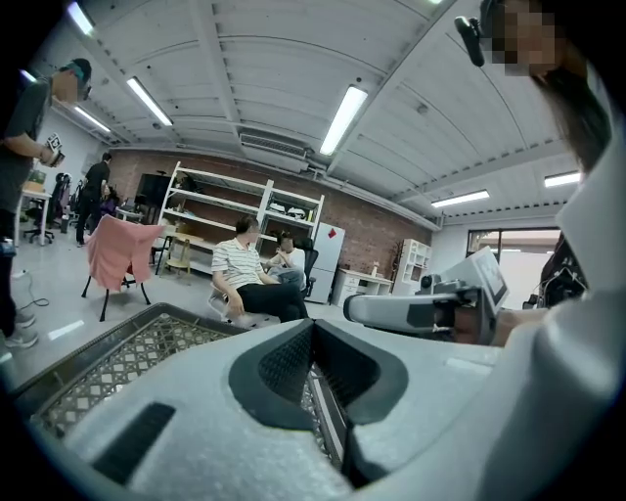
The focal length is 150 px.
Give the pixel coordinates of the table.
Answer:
(35,195)

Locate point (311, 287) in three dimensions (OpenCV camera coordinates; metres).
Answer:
(-0.017, 0.556, 2.021)

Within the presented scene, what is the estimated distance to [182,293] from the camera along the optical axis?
1.60 metres

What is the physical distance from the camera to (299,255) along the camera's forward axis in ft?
6.95

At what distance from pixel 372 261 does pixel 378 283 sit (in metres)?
0.68

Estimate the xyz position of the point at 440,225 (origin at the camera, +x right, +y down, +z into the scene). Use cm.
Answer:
(413.1, -71.0, 388.0)

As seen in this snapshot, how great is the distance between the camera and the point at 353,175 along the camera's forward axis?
3317 mm

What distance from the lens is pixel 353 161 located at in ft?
9.15

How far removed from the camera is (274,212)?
102.05 inches

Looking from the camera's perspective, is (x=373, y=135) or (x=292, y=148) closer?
(x=373, y=135)

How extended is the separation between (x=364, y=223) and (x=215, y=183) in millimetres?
3719

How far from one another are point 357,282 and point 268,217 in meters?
2.35

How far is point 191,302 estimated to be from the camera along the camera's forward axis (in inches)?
58.51

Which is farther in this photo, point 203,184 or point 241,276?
point 203,184

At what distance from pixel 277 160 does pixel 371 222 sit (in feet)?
9.03

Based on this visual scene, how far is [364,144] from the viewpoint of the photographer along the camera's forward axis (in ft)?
7.24

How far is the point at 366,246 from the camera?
3.75 m

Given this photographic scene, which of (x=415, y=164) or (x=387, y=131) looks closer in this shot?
(x=387, y=131)
